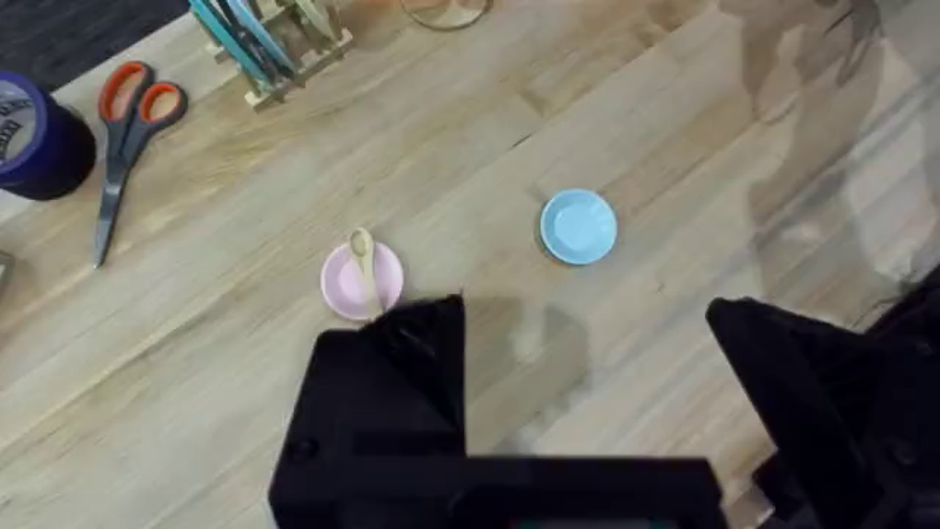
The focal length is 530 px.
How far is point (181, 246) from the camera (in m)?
0.523
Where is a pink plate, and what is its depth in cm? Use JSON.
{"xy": [341, 276], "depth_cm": 52.6}
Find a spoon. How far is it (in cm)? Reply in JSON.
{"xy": [360, 240], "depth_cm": 52.7}
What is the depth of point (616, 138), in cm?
57.5
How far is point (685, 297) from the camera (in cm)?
55.5
